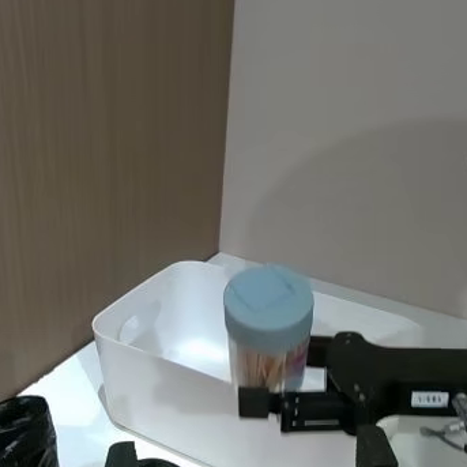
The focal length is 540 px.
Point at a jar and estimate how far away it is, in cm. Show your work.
Pixel: (260, 365)
Opposite edges: (268, 264), (268, 387)
Apparent span = 387 - 264 = 123 px
Real span ≈ 7.3 cm
Depth = focal length * real span / apparent span = 540 * 7.3 / 123 = 32.0 cm
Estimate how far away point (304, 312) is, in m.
0.302
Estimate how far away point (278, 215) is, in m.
0.864
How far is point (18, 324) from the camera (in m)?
0.565
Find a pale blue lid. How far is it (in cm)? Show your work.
Pixel: (272, 304)
Opposite edges: (268, 264), (268, 353)
Apparent span = 353 - 264 = 89 px
Real span ≈ 5.5 cm
Depth = focal length * real span / apparent span = 540 * 5.5 / 89 = 33.4 cm
